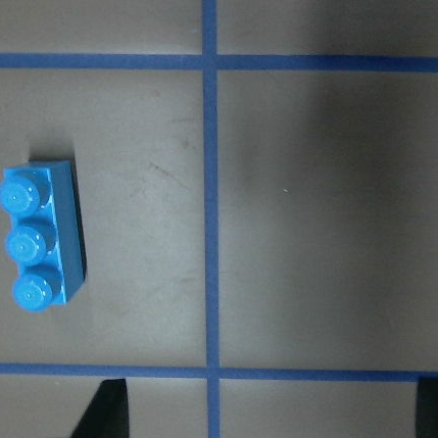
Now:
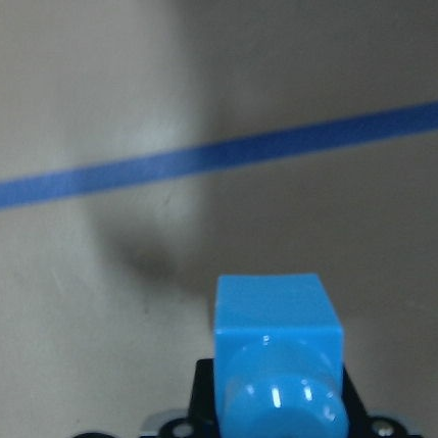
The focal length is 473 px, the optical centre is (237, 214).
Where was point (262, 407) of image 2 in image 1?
moved
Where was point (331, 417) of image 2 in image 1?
moved
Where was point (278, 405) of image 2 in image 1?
moved
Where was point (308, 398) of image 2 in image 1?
moved
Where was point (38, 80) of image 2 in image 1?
out of view
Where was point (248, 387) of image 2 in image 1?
moved
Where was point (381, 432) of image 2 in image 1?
on the gripper
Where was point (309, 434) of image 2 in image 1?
on the gripper
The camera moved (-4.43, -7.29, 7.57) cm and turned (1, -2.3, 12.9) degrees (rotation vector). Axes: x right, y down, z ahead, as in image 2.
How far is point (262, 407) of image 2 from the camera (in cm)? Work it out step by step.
In image 1: it moved, so can't triangulate
Depth ≈ 10.6 cm
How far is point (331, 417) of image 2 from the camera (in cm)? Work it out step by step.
In image 1: it moved, so can't triangulate
Depth ≈ 10.6 cm
